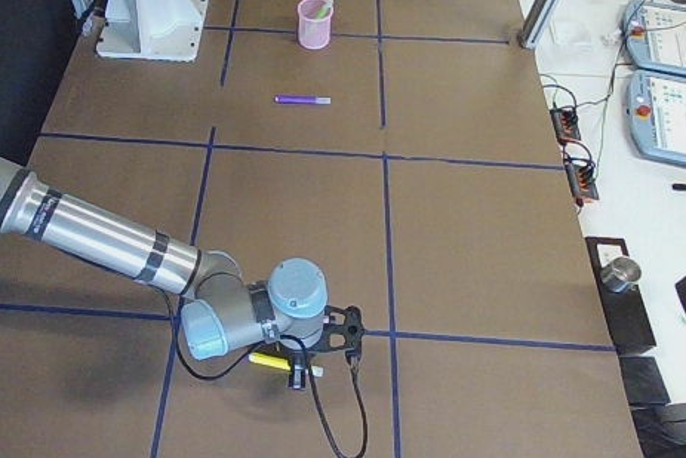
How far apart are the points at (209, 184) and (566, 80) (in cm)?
103.3
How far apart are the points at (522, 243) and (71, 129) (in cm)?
102.2
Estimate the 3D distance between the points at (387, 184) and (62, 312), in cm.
70.4
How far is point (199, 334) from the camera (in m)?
0.695
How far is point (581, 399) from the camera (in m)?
0.942
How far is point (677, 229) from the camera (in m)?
1.248
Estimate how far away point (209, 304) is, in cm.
71.3
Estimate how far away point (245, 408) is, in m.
0.934
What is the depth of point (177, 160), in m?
1.228
